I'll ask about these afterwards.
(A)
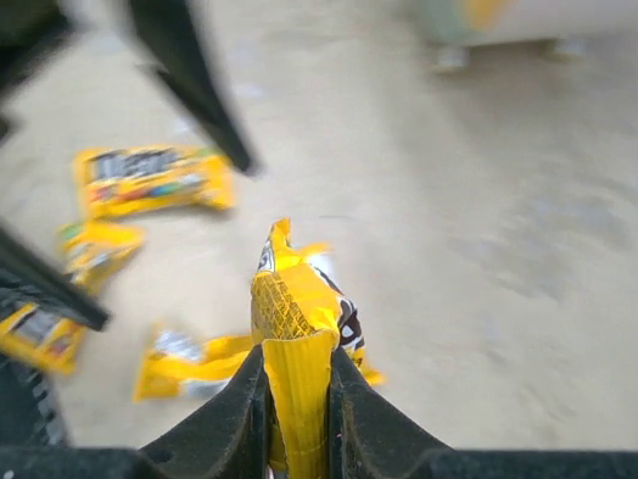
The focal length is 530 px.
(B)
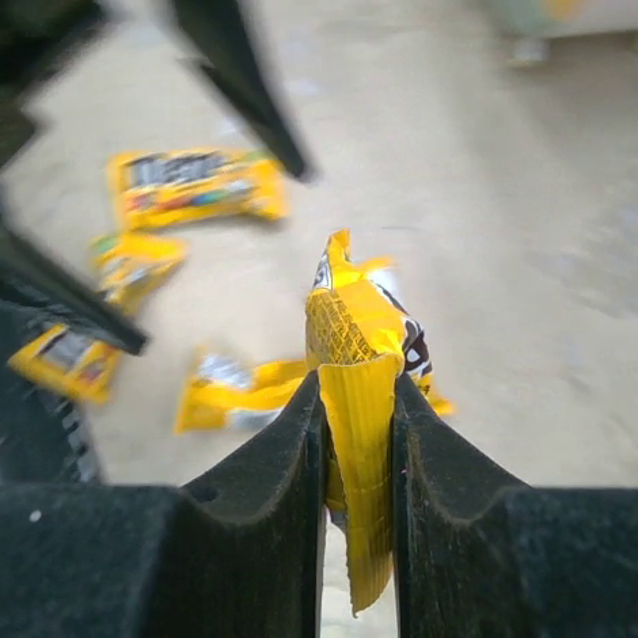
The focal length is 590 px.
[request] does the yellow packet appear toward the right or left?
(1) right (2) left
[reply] 2
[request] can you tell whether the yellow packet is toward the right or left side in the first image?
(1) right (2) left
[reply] 2
